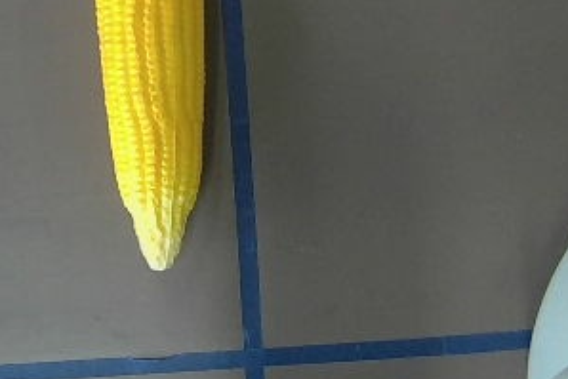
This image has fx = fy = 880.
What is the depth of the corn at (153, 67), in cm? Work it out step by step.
Actual size ≈ 4.7 cm
Edges: (101, 70), (202, 66)
Size in the image = √((202 - 101)² + (70 - 66)²) = 101 px
Depth = focal length × actual size / size in the image = 880 × 4.7 / 101 = 41.0 cm
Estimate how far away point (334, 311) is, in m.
0.454
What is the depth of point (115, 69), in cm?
40.6
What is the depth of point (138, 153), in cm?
40.9
